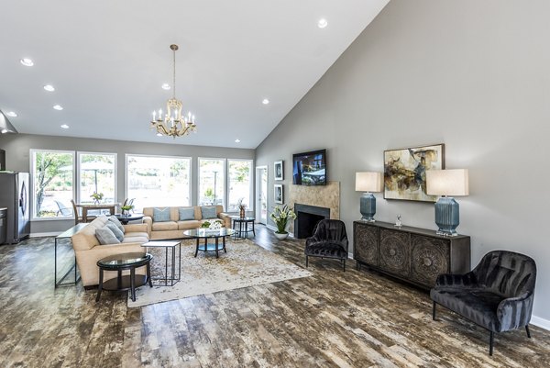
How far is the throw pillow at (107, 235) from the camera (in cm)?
409.0
